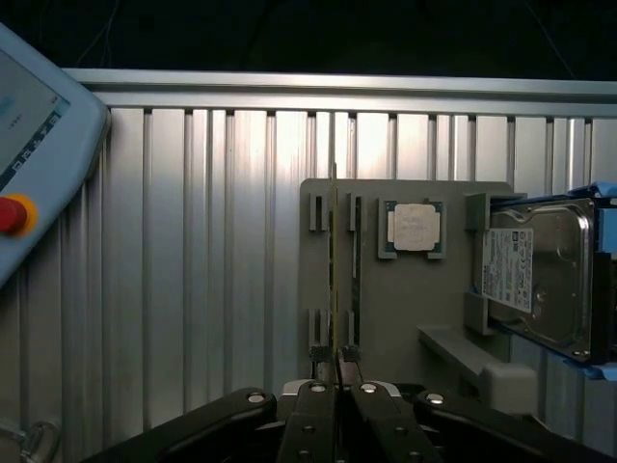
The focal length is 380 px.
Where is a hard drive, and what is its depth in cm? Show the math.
Location: (547, 285)
Edges: (546, 198), (546, 346)
Span in pixels = 346 - 198 = 148 px
True span ~ 10.3 cm
Distance = focal length * true span / span in pixels = 380 * 10.3 / 148 = 26.4 cm
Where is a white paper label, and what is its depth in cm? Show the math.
Location: (508, 246)
Edges: (506, 304), (508, 228)
Span in pixels = sqrt((508 - 506)**2 + (304 - 228)**2) = 76 px
True span ~ 6.1 cm
Distance = focal length * true span / span in pixels = 380 * 6.1 / 76 = 30.5 cm
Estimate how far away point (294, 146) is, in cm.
37.1
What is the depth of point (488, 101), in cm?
37.6
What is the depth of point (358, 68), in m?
1.162
